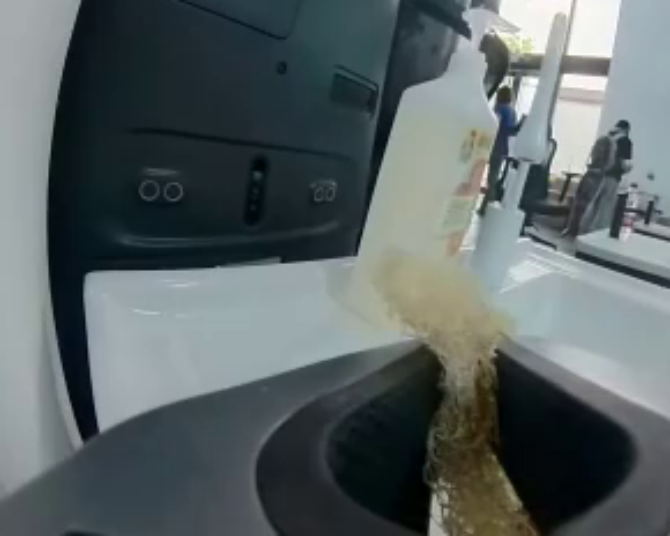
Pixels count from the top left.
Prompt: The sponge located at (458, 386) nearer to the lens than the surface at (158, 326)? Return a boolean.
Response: True

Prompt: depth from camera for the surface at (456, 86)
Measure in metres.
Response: About 0.254 m.

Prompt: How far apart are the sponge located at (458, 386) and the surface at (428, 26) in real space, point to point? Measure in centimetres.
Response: Roughly 86.8 cm in a straight line.

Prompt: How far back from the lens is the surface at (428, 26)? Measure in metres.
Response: That's 0.686 m.

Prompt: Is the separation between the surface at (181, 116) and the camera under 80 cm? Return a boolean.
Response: True

